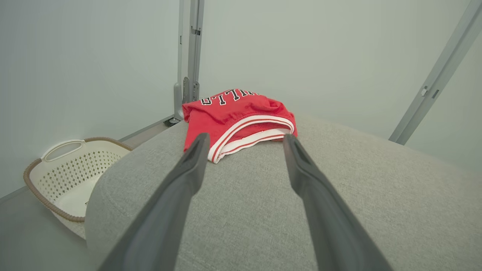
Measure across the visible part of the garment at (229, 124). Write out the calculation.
Actual size ≈ 19.9 cm
Opposite edges: (186, 138), (284, 107)
Apparent size = √((284 − 186)² + (138 − 107)²) = 103 px
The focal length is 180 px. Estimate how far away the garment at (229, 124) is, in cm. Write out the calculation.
Distance from the camera = focal length × actual size / apparent size = 180 × 19.9 / 103 = 34.8 cm
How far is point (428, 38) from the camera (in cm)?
58.3
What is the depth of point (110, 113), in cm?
66.0
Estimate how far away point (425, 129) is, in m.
0.698
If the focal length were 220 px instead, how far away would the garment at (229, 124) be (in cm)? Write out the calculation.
Distance from the camera = focal length × actual size / apparent size = 220 × 19.9 / 103 = 42.5 cm
